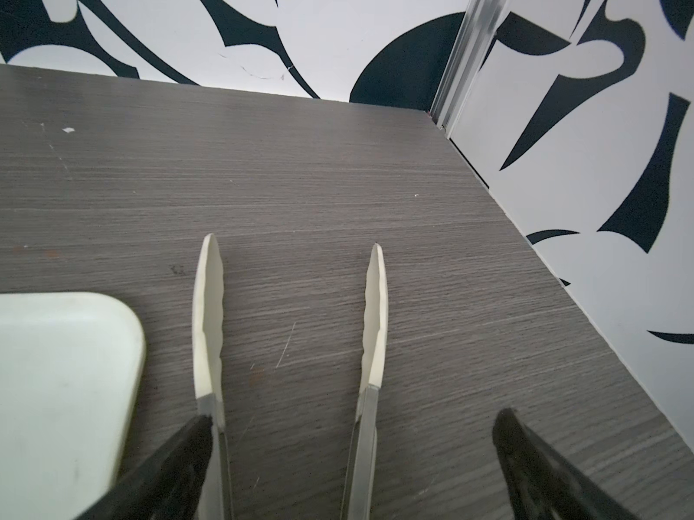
Which of these two is further from the camera: the spot at pixel (162, 38), the spot at pixel (674, 333)? The spot at pixel (162, 38)
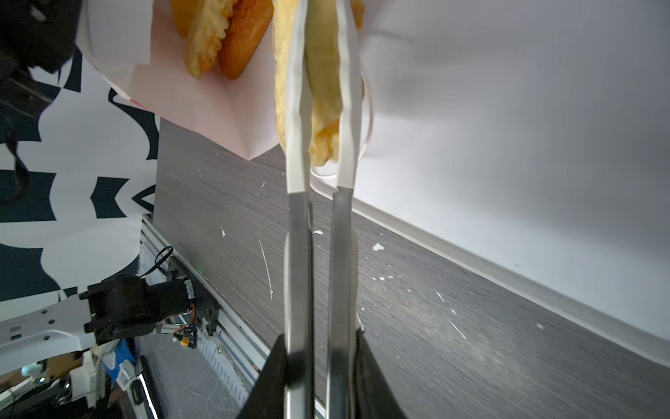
Which of these two is further from the camera: the spot at pixel (404, 286), the spot at pixel (547, 45)? The spot at pixel (404, 286)
